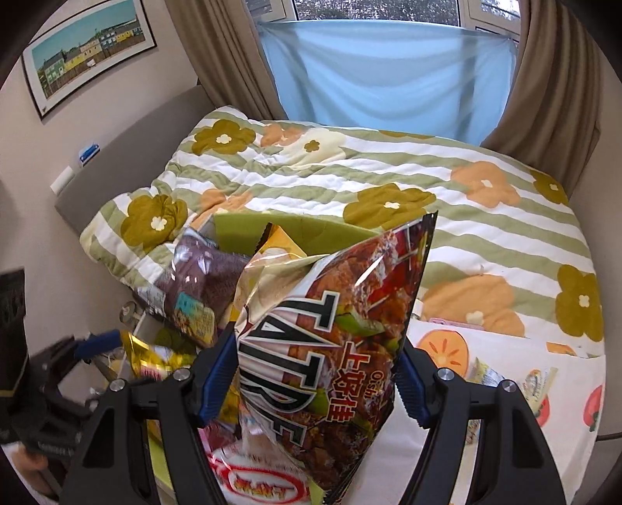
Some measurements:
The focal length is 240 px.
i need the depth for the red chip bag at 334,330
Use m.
0.077 m

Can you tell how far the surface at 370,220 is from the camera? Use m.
0.614 m

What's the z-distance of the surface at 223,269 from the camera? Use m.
0.209 m

